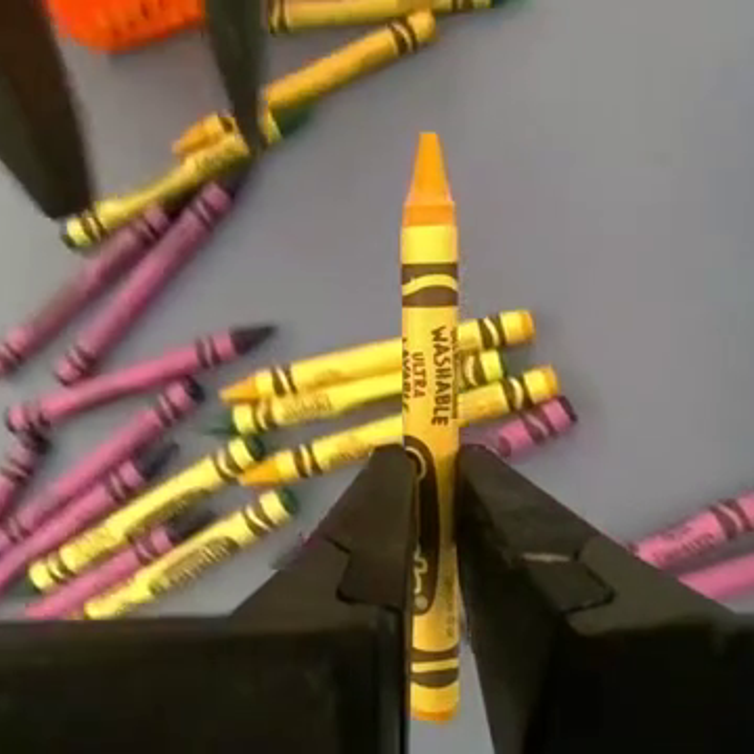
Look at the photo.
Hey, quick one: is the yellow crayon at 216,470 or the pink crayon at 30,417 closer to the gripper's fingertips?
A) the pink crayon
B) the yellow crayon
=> B
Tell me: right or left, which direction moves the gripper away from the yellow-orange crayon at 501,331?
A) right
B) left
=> B
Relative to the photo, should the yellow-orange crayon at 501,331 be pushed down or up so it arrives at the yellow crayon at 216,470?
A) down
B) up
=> A
